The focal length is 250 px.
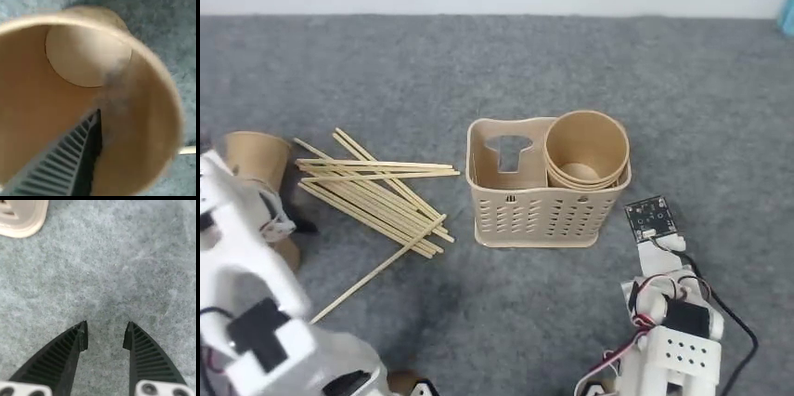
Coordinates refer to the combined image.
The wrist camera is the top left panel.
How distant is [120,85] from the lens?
0.547 feet

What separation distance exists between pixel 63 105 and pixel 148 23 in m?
0.074

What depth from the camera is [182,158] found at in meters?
0.201

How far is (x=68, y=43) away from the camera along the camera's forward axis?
159 mm

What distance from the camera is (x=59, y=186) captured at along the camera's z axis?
0.086m

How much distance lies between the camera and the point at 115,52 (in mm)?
160

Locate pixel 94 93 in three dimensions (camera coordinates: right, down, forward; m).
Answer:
(-0.003, -0.003, 0.173)

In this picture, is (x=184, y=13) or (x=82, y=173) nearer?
(x=82, y=173)

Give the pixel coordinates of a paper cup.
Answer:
(34, 95)

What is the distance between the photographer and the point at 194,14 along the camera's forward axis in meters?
0.147

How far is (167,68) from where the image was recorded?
0.550 ft

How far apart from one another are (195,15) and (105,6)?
55mm

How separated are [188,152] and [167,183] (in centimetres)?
4.8

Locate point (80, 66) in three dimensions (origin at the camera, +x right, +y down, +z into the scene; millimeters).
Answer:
(-12, -21, 168)

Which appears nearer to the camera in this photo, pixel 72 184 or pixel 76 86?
pixel 72 184

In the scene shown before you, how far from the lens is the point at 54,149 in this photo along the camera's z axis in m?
0.102
